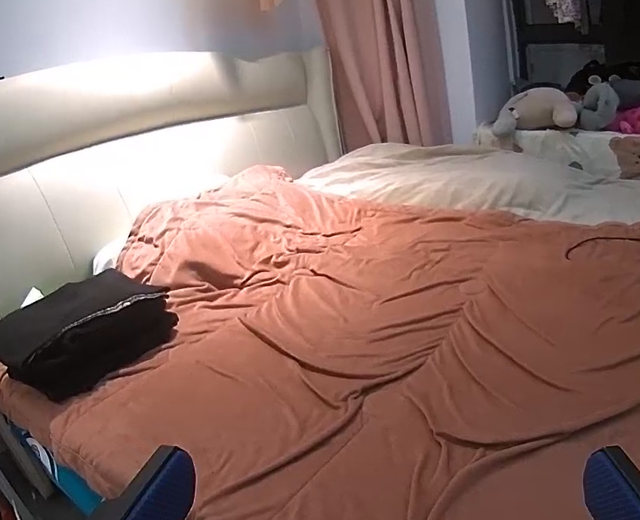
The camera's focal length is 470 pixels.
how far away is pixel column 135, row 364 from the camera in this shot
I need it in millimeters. 749mm
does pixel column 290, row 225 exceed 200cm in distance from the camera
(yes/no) No
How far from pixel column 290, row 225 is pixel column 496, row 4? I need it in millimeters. 1795mm
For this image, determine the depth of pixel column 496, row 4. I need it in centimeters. 213.5cm
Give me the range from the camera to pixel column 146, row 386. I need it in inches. 26.9in
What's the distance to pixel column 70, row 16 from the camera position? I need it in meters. 1.283m
